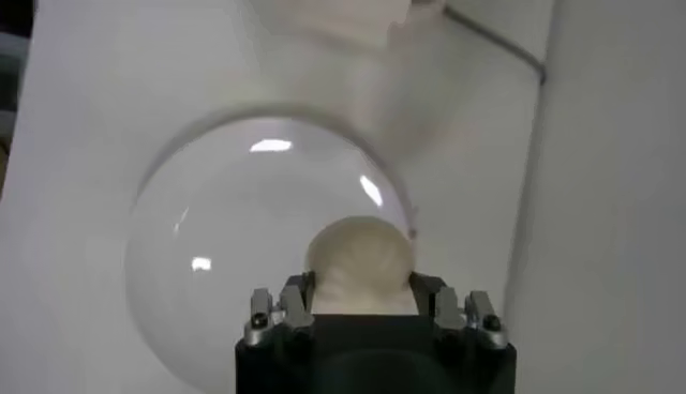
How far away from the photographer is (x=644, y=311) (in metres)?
0.340

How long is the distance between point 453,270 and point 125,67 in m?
0.398

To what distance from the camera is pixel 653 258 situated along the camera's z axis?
13.35 inches

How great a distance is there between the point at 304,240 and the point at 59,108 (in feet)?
0.852

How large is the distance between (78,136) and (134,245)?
0.114 m

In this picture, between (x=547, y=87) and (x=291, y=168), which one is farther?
(x=547, y=87)

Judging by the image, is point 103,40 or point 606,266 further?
point 606,266

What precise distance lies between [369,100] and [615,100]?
0.281 metres

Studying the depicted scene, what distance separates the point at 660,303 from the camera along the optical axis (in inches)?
12.92

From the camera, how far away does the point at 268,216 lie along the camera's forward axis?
363 mm

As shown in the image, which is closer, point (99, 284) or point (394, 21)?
point (99, 284)

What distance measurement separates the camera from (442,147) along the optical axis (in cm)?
40.1

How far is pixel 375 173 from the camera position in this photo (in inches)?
14.99

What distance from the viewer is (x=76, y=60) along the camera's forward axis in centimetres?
32.7

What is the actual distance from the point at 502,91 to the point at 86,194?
451 mm

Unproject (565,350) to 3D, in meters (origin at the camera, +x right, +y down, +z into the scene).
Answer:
(0.258, 0.177, 0.416)

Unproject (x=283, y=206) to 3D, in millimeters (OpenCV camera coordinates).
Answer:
(-65, 5, 365)

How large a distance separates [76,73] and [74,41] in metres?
0.029

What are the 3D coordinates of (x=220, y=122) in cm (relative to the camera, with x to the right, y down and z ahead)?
(-12.5, -7.8, 35.1)

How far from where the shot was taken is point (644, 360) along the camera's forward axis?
33.4 centimetres

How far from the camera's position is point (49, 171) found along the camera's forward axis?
12.85 inches
